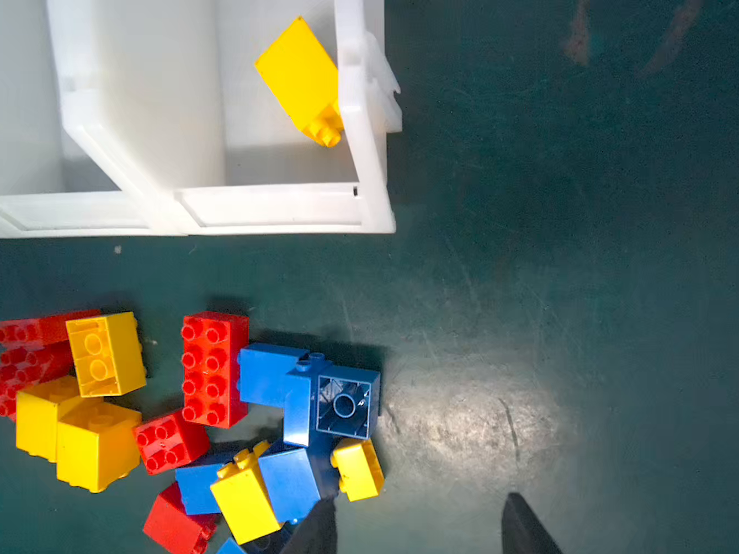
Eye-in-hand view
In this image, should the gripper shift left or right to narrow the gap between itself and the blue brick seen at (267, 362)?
Left.

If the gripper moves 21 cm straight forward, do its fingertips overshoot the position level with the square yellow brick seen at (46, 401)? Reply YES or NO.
YES.

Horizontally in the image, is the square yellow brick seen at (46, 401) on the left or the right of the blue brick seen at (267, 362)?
Left.

